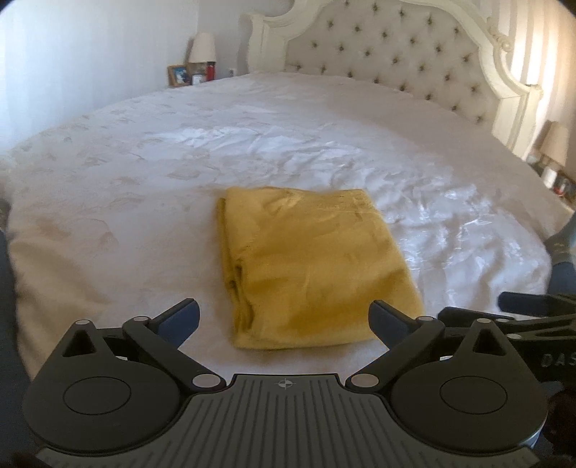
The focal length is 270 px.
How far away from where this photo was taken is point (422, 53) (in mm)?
980

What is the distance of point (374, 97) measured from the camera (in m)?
1.006

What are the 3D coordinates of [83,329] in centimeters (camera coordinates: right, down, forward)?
(-7.3, 3.1, 7.2)

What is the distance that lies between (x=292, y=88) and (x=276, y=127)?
58.9cm

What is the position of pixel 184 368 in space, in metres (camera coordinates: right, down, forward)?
(-0.029, 0.035, 0.066)

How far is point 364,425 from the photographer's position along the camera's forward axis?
4.6cm

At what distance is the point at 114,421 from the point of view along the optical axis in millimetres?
40

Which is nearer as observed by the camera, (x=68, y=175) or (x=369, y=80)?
(x=68, y=175)

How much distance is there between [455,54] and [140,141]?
1447 mm

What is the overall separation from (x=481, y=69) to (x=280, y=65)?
112.3 centimetres

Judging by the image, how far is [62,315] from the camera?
148mm

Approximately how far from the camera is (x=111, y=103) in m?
1.064

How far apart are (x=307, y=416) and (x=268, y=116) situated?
707 millimetres

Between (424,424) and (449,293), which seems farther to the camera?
(449,293)

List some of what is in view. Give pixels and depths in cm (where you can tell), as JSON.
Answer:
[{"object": "white bedspread", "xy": [143, 162], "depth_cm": 37.1}, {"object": "yellow knit garment", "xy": [313, 266]}]

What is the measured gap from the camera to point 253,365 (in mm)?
176

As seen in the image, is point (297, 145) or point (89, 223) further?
point (297, 145)

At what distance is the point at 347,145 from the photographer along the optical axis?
55.7 centimetres
